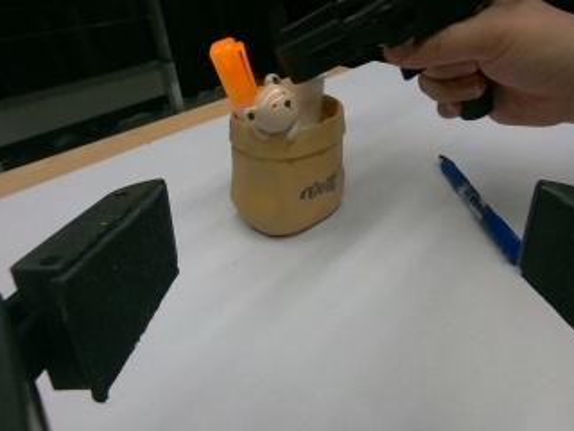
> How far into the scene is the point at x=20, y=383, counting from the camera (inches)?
1.8
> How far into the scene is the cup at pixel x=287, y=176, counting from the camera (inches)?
9.8
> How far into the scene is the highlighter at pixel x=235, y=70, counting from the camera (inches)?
9.2
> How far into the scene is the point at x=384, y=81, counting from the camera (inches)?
21.4
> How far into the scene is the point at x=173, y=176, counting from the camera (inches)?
14.1
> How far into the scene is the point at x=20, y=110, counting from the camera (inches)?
59.1
